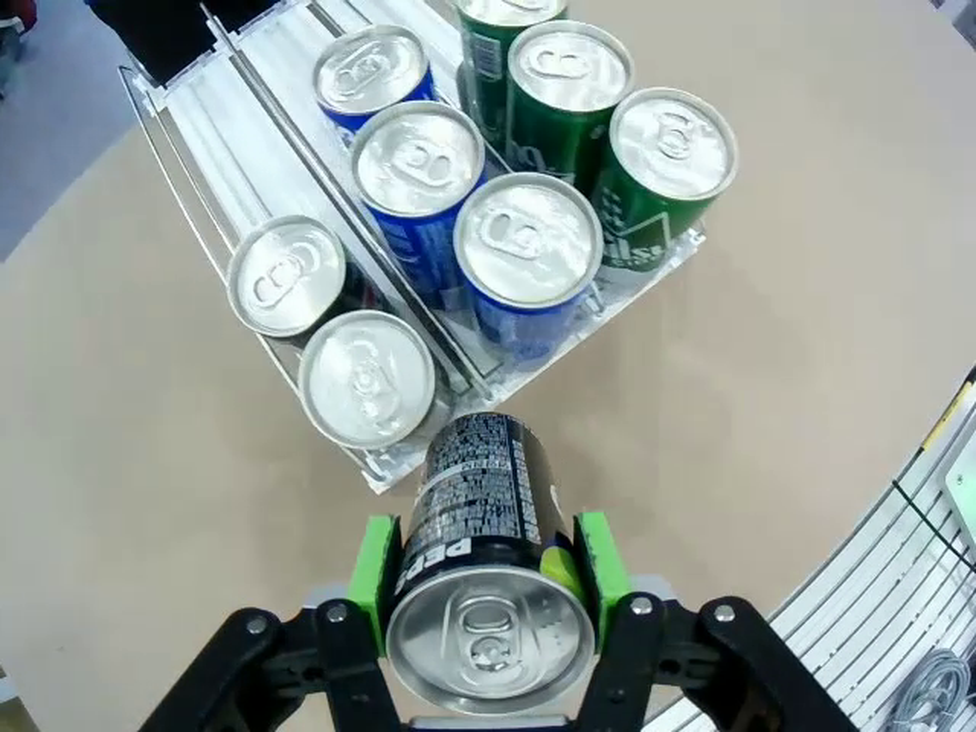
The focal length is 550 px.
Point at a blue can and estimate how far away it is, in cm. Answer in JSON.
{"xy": [526, 232], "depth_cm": 19.1}
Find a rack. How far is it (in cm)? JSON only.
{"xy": [246, 145], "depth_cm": 35.0}
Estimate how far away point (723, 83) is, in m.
0.355
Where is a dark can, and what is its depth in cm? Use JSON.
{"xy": [293, 278], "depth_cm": 20.8}
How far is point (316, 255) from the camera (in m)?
0.210
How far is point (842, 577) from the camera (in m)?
0.428
